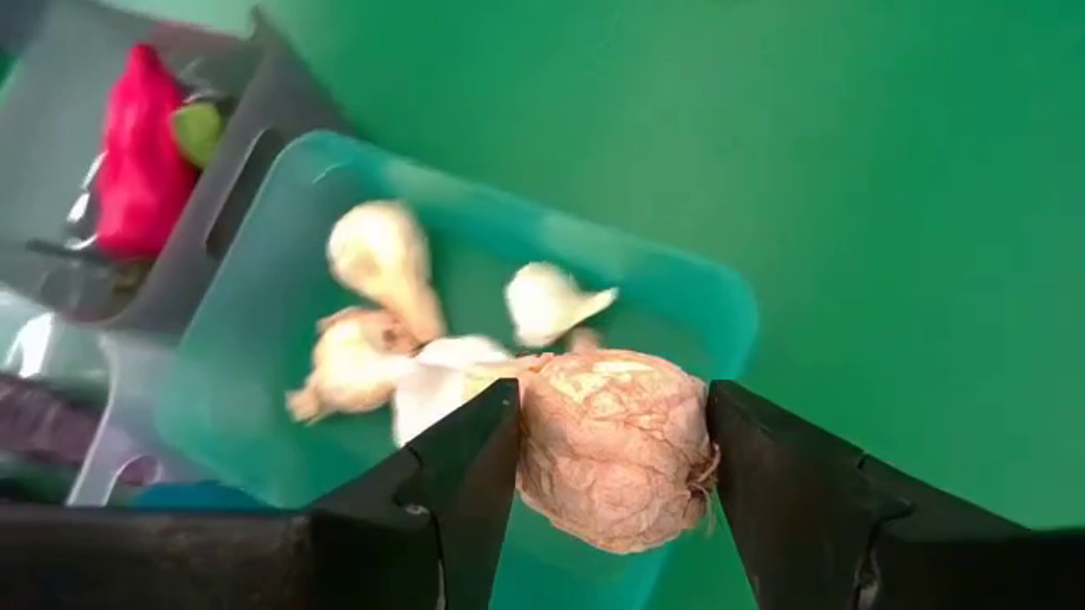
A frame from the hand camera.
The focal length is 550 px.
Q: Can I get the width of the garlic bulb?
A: about 3 centimeters
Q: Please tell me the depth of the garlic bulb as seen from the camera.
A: about 9 centimeters
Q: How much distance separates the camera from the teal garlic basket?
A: about 22 centimeters
